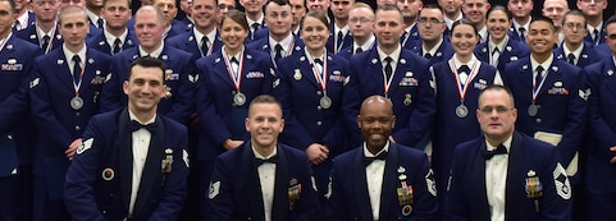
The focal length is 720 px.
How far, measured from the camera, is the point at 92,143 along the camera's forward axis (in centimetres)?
322

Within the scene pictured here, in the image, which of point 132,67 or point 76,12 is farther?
point 76,12

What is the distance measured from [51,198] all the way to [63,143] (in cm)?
31

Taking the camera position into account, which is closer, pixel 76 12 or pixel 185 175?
pixel 185 175

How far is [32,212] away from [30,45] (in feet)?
3.15

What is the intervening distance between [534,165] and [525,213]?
21 centimetres

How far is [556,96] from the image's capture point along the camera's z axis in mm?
3954

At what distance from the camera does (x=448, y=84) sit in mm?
4032

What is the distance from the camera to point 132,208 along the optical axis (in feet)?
10.7

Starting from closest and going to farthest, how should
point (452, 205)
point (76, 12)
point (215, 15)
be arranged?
point (452, 205) → point (76, 12) → point (215, 15)

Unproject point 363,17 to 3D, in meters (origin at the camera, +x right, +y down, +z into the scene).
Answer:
(0.35, -0.58, 4.49)

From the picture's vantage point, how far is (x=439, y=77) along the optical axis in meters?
4.08

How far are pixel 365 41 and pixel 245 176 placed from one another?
164cm

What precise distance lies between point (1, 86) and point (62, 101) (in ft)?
1.22

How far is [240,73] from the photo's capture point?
4118mm

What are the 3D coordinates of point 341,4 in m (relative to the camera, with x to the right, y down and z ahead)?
(0.25, -0.80, 5.40)

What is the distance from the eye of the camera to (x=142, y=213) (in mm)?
3241

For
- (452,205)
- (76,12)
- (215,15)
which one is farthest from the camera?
(215,15)

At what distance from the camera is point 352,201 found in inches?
130

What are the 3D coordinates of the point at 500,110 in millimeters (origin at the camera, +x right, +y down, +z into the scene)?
(835, 0, 3065)

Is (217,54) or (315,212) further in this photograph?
(217,54)

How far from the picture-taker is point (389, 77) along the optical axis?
408 cm

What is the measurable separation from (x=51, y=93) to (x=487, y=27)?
112 inches
